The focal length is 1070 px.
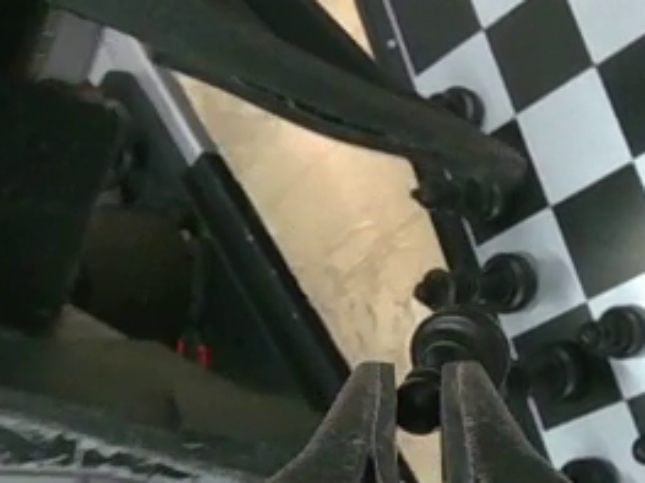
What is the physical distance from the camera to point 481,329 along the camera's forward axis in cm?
16.1

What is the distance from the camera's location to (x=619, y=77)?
30.7 centimetres

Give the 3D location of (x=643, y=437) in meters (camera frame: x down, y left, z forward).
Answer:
(0.056, -0.091, 0.293)

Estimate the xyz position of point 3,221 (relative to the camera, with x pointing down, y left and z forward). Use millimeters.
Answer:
(-3, 52, 181)

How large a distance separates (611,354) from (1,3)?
0.667 ft

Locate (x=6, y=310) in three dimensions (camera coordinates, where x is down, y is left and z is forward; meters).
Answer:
(0.012, 0.052, 0.183)

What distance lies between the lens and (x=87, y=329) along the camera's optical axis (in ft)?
0.615

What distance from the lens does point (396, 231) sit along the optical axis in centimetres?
39.3

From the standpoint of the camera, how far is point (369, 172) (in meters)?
0.402

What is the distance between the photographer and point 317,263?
16.63 inches

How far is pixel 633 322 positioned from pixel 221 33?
193 mm

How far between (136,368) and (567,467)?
0.180m

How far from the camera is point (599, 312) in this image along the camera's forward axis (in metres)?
0.313

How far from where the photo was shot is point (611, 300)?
310mm

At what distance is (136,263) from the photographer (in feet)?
1.404

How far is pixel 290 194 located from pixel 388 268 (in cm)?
5.9
